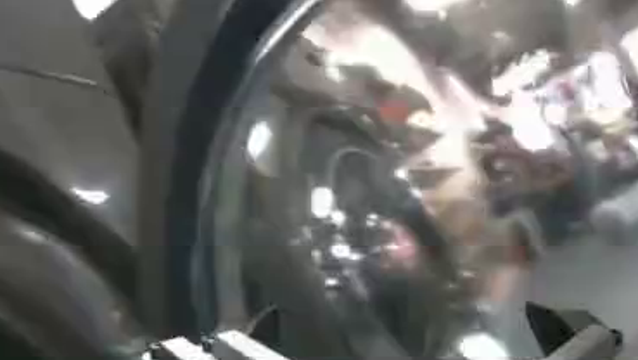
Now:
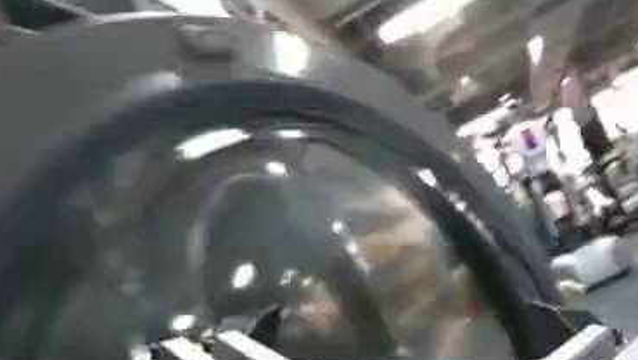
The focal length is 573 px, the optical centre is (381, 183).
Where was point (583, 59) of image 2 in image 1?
[619, 5]
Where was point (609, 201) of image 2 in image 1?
out of view
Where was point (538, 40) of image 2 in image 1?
out of view
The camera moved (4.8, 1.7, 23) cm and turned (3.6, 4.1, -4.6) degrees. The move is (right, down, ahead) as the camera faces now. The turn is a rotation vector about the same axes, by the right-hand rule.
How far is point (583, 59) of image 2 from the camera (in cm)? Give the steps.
Same point in image 1: (619, 5)
Lens distortion: small
Without the rotation = (619, 5) rotated by (-3.6, -4.1, 4.6) degrees = (580, 65)
Parallax in y = 65 − 59 = 6 px, too small to triangulate
Estimated depth ≈ 708.0 cm
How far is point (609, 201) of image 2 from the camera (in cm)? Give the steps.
Same point in image 1: out of view, so can't triangulate
Estimated depth ≈ 490.9 cm
